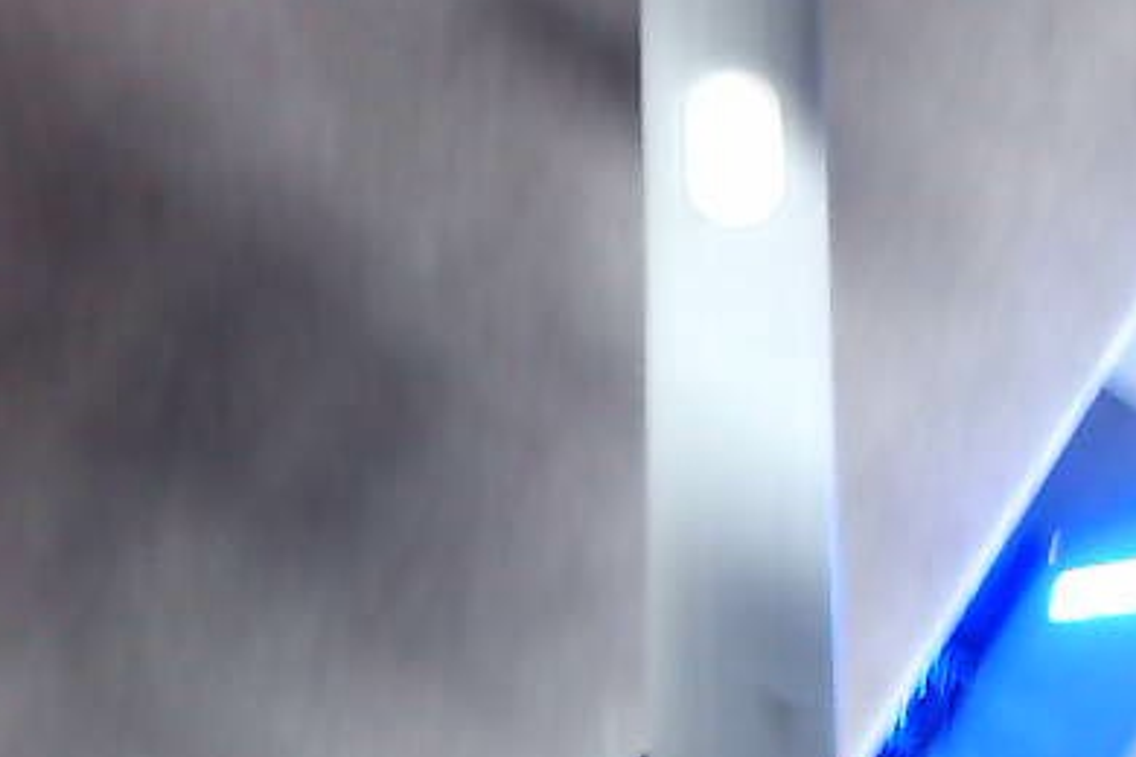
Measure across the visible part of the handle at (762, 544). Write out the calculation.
Real span ≈ 1.6 cm
Edge pixels: (652, 544), (835, 544)
Apparent span = 835 - 652 = 183 px
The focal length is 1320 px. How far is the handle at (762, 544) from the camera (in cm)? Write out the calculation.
Depth = focal length × real span / apparent span = 1320 × 1.6 / 183 = 11.5 cm
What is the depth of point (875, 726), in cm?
23.9
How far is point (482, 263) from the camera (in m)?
0.231
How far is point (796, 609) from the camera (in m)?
0.115
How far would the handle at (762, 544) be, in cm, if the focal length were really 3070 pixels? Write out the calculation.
Depth = focal length × real span / apparent span = 3070 × 1.6 / 183 = 26.8 cm
